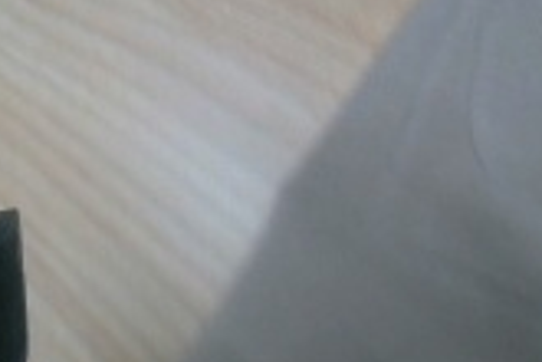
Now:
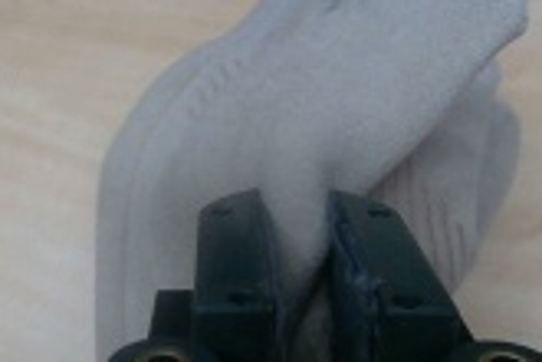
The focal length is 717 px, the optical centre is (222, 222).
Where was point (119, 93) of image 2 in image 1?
out of view
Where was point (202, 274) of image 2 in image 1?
on the gripper
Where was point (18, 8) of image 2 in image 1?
out of view
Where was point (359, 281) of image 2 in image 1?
on the gripper
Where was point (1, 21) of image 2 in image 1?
out of view
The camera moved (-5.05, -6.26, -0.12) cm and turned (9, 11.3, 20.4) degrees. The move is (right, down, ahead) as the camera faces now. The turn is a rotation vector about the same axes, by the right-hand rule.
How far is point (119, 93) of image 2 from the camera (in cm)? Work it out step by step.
Same point in image 1: out of view, so can't triangulate
Depth by eye ≈ 26.9 cm
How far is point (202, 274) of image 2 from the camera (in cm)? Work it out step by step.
Same point in image 1: it moves with the camera, so can't triangulate
Depth by eye ≈ 8.5 cm
